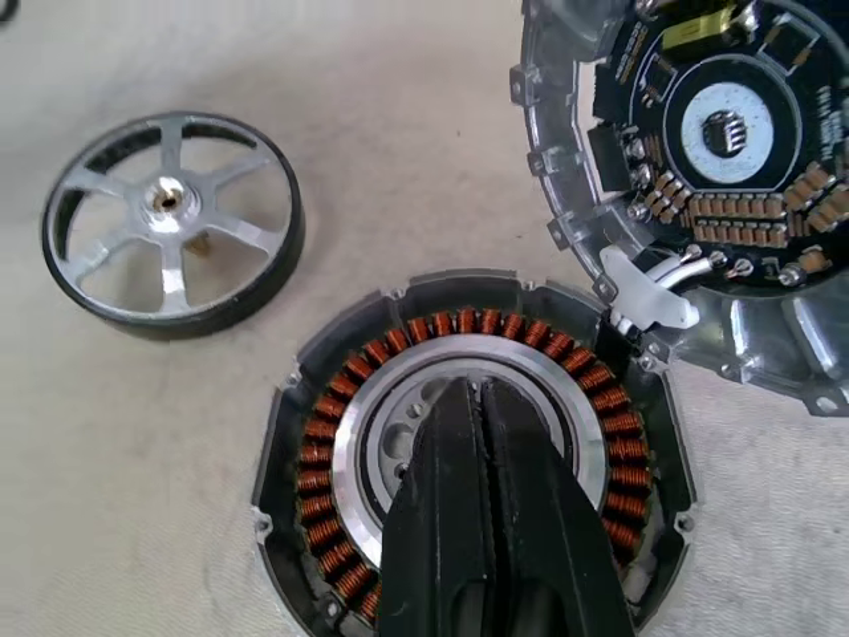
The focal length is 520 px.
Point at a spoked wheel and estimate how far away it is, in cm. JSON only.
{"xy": [175, 215], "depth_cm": 14.7}
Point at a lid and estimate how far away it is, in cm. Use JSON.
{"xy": [687, 122], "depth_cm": 7.7}
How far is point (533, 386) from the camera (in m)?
0.106
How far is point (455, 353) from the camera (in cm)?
11.4
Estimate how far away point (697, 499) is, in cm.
8.7
